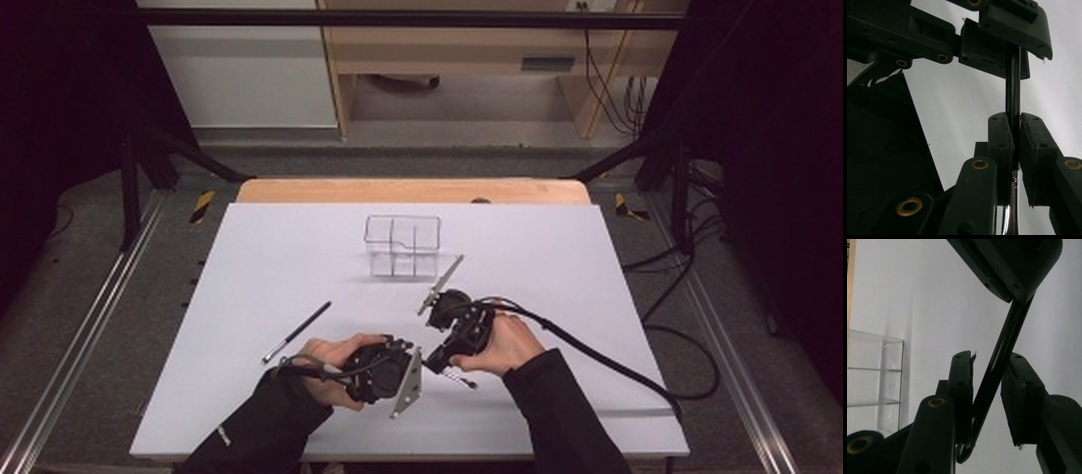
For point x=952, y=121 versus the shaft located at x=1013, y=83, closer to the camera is the shaft located at x=1013, y=83.
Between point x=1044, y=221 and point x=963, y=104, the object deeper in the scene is point x=963, y=104.
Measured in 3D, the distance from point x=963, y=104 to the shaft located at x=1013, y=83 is 12.1 cm.
